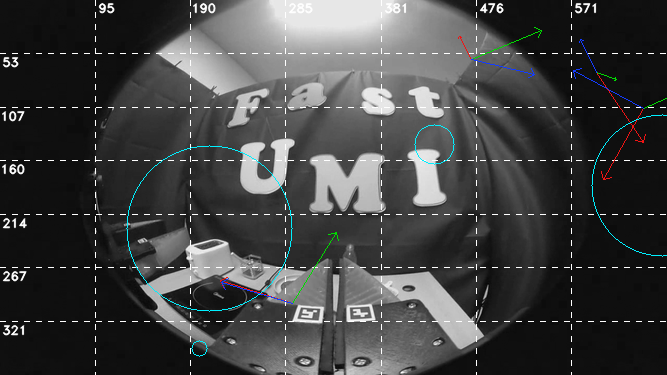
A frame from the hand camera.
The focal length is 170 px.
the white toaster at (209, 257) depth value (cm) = 48.9
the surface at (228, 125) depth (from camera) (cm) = 85.3
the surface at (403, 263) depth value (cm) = 66.2
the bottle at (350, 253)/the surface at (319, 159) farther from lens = surface at (319, 159)
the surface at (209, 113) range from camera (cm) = 81.9
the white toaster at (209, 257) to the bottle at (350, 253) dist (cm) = 58.4
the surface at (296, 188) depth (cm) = 78.7
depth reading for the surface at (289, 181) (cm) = 79.6
